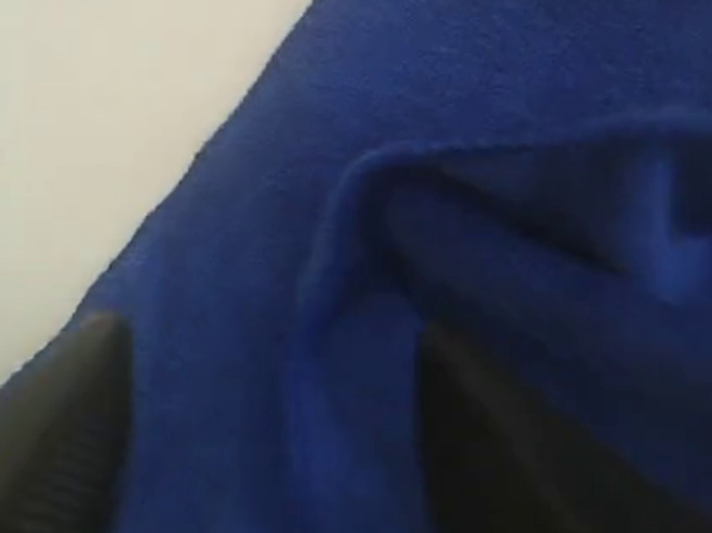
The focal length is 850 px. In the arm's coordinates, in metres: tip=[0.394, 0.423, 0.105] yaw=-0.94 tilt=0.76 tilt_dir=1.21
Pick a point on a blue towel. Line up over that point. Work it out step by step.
Blue towel: at (535, 128)
Spot straight below the gripper: (437, 386)
Offset right in the image: about 0.026 m
Offset up in the image: about 0.059 m
Image right, in the arm's axes = (cos(yaw), sin(yaw)) = (cos(-0.94), sin(-0.94)) = (0.590, -0.808)
Image up, in the arm's axes = (-sin(yaw), cos(yaw)) = (0.808, 0.590)
Move = offset right * image right + offset up * image up = 0.026 * (0.590, -0.808) + 0.059 * (0.808, 0.590) = (0.063, 0.014) m
New position = tip + move = (0.394, 0.423) + (0.063, 0.014) = (0.457, 0.437) m
Length of the move = sqrt(0.063^2 + 0.014^2) = 0.065 m
Lined up before moving (within 0.02 m)? 0.065 >= 0.02, so no
